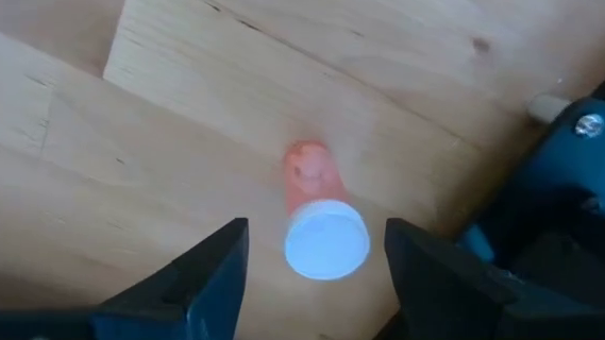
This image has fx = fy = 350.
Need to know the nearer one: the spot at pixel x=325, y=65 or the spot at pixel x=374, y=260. The spot at pixel x=325, y=65
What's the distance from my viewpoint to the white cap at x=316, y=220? 0.095m
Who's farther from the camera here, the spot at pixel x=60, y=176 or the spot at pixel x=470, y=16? The spot at pixel x=60, y=176
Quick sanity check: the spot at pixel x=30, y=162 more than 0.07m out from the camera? Yes
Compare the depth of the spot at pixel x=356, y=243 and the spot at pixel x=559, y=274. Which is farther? The spot at pixel x=559, y=274
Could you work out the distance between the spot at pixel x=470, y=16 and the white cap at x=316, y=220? 0.093m
